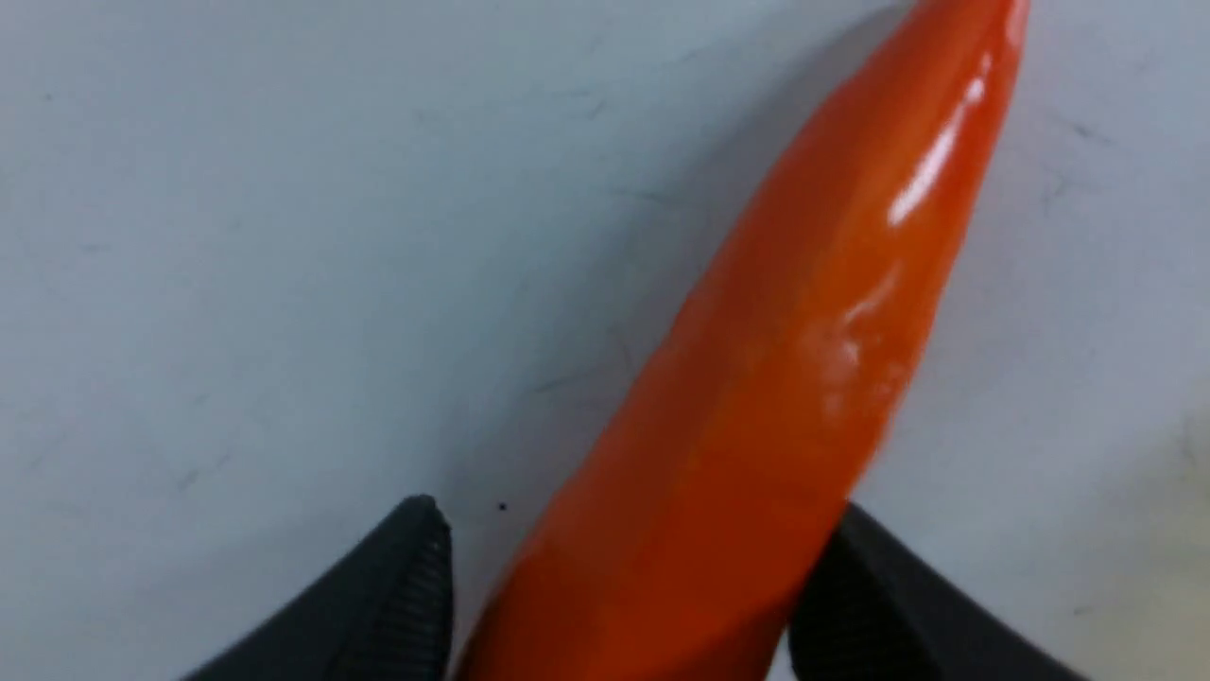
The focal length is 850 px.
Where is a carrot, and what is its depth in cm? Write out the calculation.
Position in the image: (775, 359)
Edge pixels: (683, 305), (887, 424)
Apparent size = sqrt((887 - 683)**2 + (424 - 305)**2) = 236 px
True size ~ 2.5 cm
Distance = focal length * true size / apparent size = 850 * 2.5 / 236 = 9.0 cm
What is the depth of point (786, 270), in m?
0.088
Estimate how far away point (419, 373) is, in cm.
12.1
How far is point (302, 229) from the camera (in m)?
0.120
